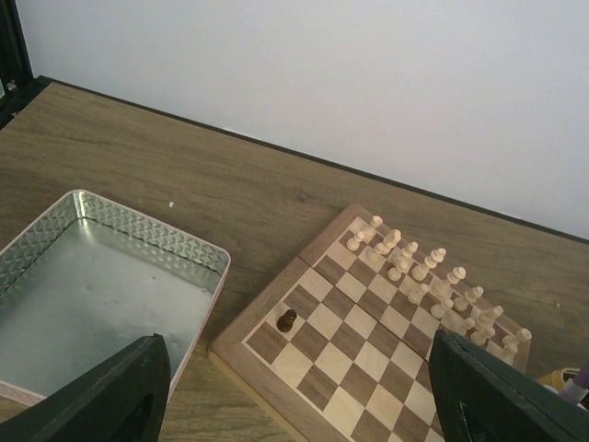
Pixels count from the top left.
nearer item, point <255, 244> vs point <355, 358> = point <355, 358>
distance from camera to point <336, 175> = 57.9 cm
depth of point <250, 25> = 46.6 cm
